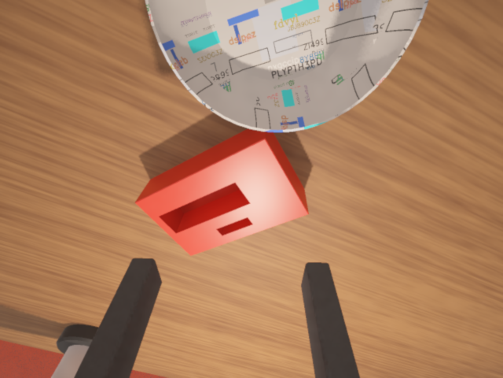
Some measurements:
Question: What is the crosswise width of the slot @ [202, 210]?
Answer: 0.02 metres.

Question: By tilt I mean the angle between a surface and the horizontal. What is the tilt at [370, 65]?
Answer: 60°.

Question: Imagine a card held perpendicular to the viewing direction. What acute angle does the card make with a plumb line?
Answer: 53°.

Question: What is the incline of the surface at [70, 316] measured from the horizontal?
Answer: 0°.

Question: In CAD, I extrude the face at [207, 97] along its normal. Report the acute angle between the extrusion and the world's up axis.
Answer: 72°.

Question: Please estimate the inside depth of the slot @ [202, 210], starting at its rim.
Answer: 0.02 metres.

